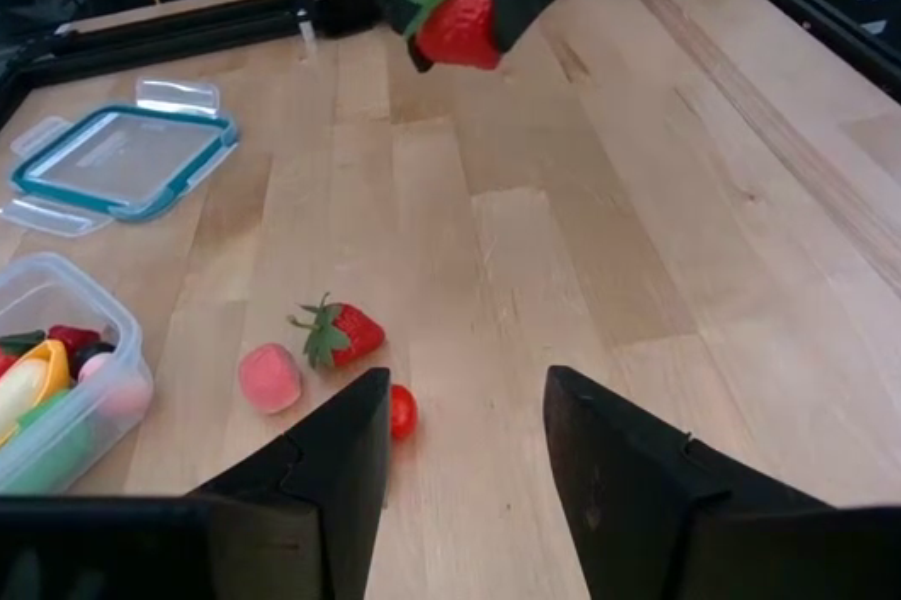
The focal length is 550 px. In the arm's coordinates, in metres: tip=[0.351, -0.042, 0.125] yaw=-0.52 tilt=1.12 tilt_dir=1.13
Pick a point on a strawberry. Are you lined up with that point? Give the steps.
Strawberry: at (345, 333)
Where the gripper would land if it went straight down: (505, 595)
Gap right in the image ≈ -0.064 m
Gap up in the image ≈ 0.111 m
Image right, in the arm's axes = (cos(yaw), sin(yaw)) = (cos(-0.52), sin(-0.52)) = (0.868, -0.497)
Image up, in the arm's axes = (-sin(yaw), cos(yaw)) = (0.497, 0.868)
Move = gap right × image right + gap up × image up = -0.064 × (0.868, -0.497) + 0.111 × (0.497, 0.868) = (0.000, 0.128) m
New position = tip + move = (0.351, -0.042) + (0.000, 0.128) = (0.351, 0.086) m
Length of the move = √(0.000² + 0.128²) = 0.128 m
Lined up (within 0.02 m)? 0.128 ≥ 0.02, so no
